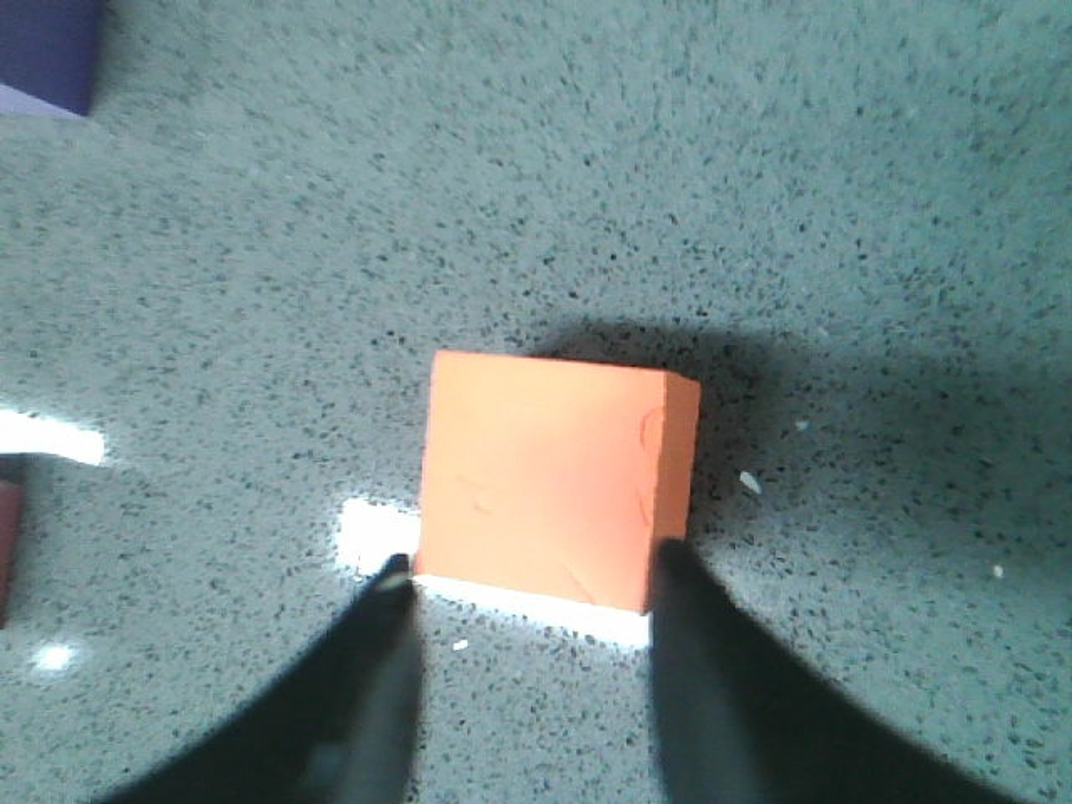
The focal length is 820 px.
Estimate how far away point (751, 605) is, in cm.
24.6
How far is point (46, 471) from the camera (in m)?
0.327
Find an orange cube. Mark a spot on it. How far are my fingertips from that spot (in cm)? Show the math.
Where the fingertips would meet: at (551, 608), depth ≈ 11.7 cm
Orange cube: at (560, 459), depth ≈ 19.9 cm
Ahead = object depth - fingertip depth = 19.9 - 11.7 = 8.2 cm
Right of the fingertips ≈ 0.4 cm
Down from the fingertips ≈ -1.3 cm
Distance = √(ahead² + right² + down²) = √(8.2² + 0.4² + (-1.3)²) = 8.3 cm
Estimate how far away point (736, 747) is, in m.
0.068
